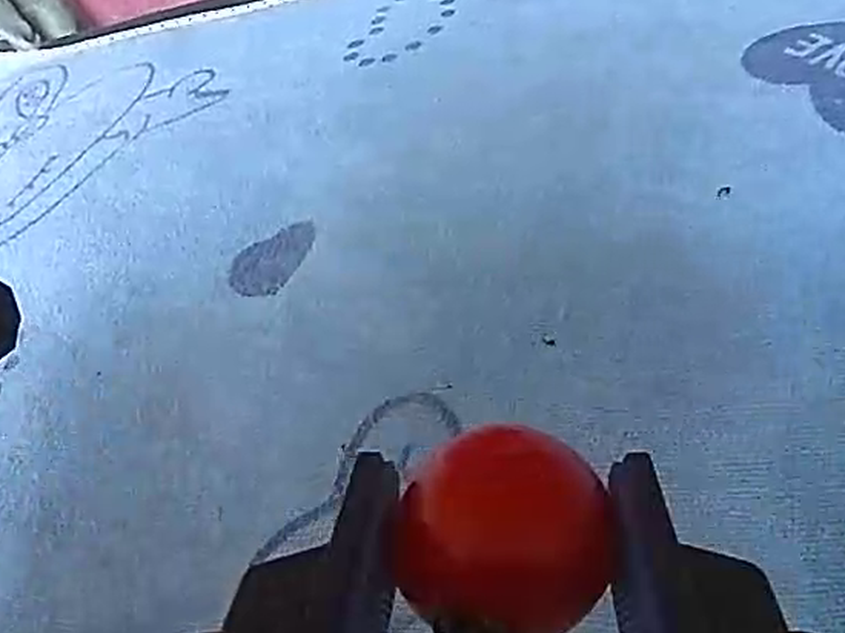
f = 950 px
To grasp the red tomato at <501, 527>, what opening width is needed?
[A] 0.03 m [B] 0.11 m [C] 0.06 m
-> [A]
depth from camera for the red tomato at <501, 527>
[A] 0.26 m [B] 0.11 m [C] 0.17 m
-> [B]
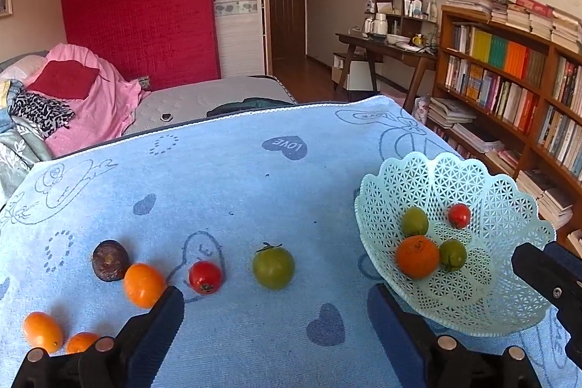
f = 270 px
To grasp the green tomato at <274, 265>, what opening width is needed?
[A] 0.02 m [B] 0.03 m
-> [B]
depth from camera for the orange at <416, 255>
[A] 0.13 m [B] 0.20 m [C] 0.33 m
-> [B]
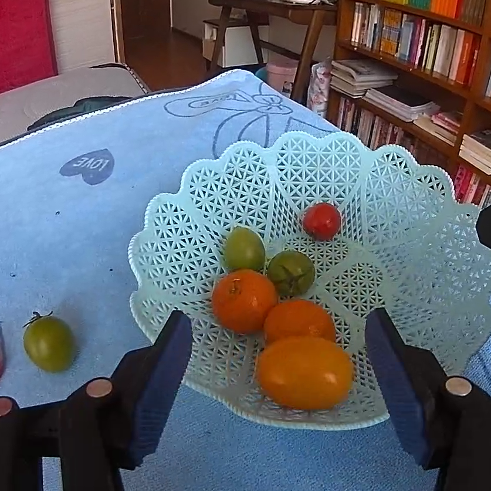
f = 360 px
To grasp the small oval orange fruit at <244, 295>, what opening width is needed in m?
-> 0.03 m.
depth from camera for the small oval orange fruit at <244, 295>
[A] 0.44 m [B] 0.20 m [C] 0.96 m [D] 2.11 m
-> [B]
